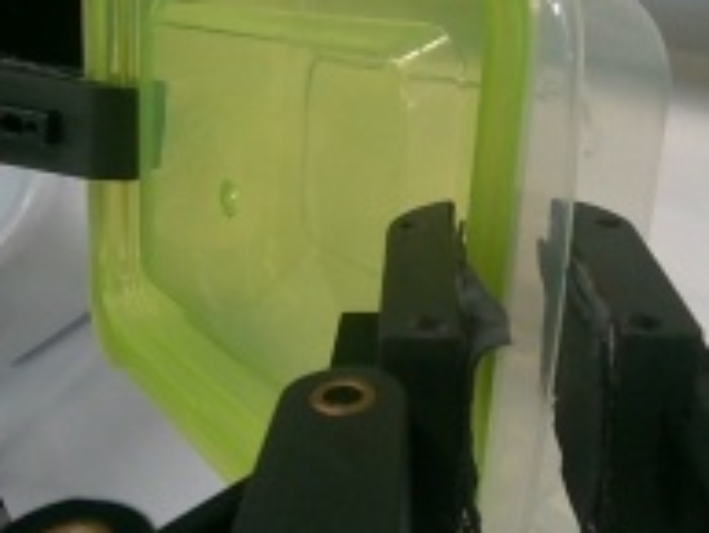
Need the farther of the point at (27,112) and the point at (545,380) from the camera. The point at (27,112).
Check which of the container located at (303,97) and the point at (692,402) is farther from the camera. The container located at (303,97), it's more distant.
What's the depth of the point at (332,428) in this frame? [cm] I'd say 7 cm.
